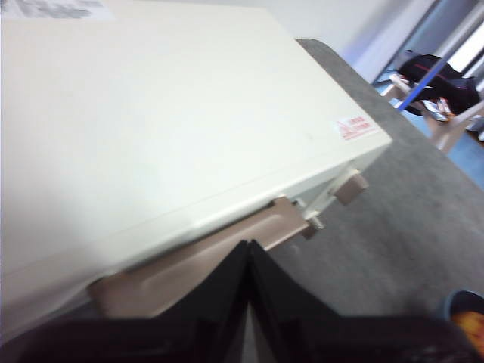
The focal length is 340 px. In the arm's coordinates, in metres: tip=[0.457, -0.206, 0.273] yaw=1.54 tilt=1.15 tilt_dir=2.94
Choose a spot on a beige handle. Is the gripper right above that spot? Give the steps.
Beige handle: at (190, 265)
Going straight down, the gripper lands at: (211, 317)
Error right in the picture ≈ -0.011 m
Error up in the picture ≈ 0.031 m
Picture right, in the arm's axes = (cos(yaw), sin(yaw)) = (cos(1.54), sin(1.54)) = (0.031, 1.000)
Picture up, in the arm's axes = (-sin(yaw), cos(yaw)) = (-1.000, 0.031)
Move = error right × picture right + error up × picture up = -0.011 × (0.031, 1.000) + 0.031 × (-1.000, 0.031) = (-0.031, -0.010) m
Goal = tip + move = (0.457, -0.206) + (-0.031, -0.010) = (0.426, -0.216) m
Distance to move = √((-0.031)² + (-0.010)²) = 0.033 m
Lined up (within 0.02 m)? 0.033 ≥ 0.02, so no
